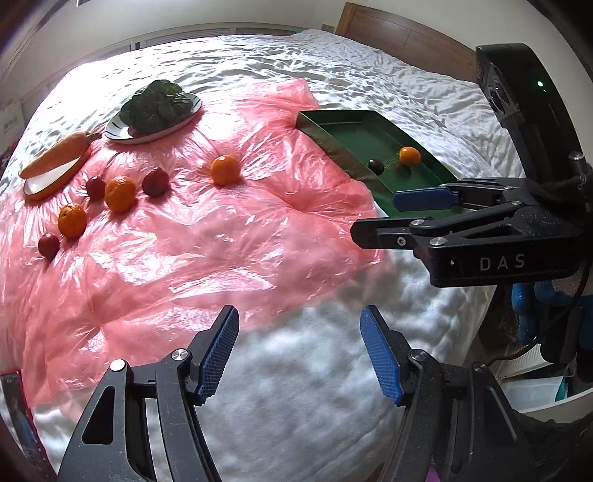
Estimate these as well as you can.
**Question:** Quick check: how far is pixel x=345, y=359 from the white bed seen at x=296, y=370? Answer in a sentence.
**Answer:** It comes to 4.4 centimetres.

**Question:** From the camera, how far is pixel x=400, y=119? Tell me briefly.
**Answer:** Looks like 51.7 centimetres.

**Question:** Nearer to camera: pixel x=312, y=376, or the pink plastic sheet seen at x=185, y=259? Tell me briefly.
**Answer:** Pixel x=312, y=376, it seems.

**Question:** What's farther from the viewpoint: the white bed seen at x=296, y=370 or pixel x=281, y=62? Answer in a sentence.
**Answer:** My answer is pixel x=281, y=62.

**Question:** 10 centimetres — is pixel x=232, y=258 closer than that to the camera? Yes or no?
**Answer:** no

